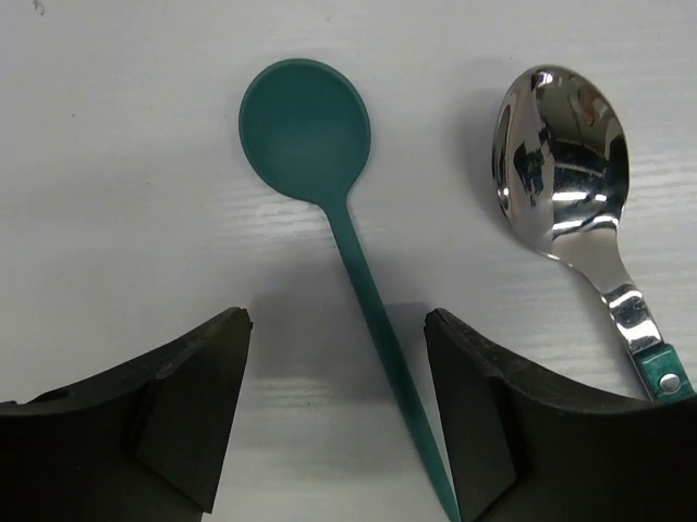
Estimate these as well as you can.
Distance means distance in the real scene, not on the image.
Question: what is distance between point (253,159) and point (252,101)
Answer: 0.018m

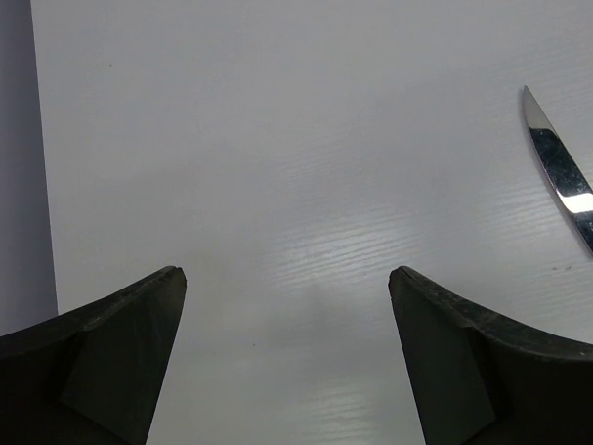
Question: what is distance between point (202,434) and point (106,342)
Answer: 0.205m

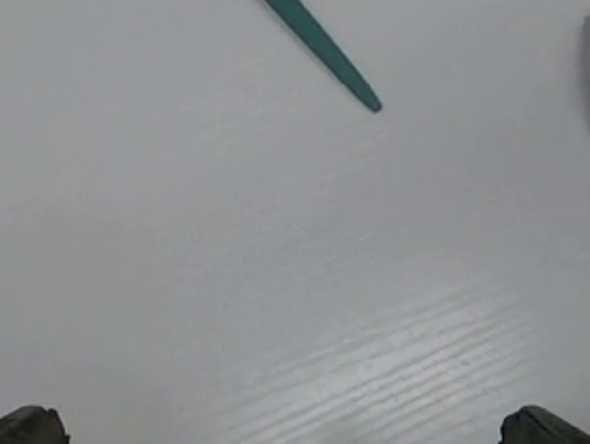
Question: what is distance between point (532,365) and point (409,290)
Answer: 0.043m

